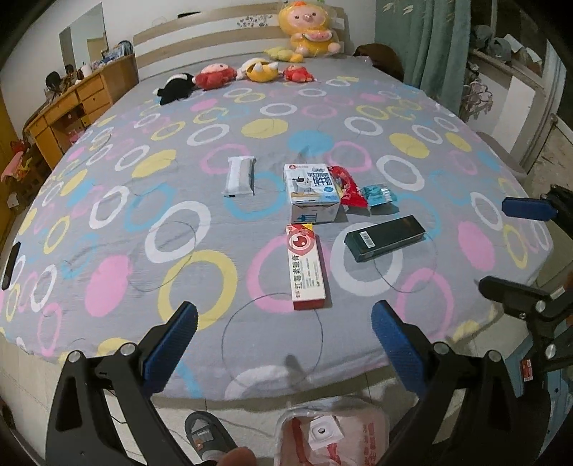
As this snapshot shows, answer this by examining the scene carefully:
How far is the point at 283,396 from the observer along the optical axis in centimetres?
19.4

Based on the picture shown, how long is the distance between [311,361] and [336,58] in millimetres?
1749

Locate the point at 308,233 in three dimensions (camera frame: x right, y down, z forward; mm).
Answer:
(29, -9, 260)

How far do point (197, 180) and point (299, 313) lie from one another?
28.4 centimetres

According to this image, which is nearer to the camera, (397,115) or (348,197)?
(348,197)

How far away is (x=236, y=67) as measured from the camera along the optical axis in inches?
38.56

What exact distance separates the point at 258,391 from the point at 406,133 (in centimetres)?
64.0

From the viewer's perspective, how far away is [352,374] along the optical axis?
0.20m

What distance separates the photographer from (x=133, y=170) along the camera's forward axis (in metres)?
0.40

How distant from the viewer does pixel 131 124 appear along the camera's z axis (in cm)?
60.0

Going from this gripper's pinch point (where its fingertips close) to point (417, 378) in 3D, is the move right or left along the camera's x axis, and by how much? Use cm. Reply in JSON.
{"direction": "right", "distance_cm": 4.9}

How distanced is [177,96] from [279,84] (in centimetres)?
43.0

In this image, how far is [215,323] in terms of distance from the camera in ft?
0.72

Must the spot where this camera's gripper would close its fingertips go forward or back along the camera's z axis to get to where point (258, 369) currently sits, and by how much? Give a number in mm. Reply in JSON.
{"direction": "forward", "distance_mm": 65}

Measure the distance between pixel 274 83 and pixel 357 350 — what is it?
36.01 inches

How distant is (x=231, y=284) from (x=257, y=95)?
66.4cm

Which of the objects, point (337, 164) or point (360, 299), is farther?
point (337, 164)

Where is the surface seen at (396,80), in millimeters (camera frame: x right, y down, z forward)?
(633, -903, 867)

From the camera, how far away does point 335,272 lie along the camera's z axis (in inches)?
9.99

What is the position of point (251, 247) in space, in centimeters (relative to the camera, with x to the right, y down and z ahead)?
(-4.2, 0.8, 27.8)

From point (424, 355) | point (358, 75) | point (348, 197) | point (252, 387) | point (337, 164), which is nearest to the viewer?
point (424, 355)

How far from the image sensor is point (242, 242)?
0.926ft

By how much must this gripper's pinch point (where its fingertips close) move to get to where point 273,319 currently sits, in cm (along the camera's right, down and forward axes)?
(-1.1, 4.9, 9.2)

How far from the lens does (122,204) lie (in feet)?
1.11

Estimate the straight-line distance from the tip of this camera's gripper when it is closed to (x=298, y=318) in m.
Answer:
0.10

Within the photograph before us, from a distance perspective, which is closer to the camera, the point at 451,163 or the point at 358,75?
the point at 451,163

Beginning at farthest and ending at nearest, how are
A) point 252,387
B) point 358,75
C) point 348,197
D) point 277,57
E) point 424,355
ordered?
point 277,57
point 358,75
point 348,197
point 252,387
point 424,355
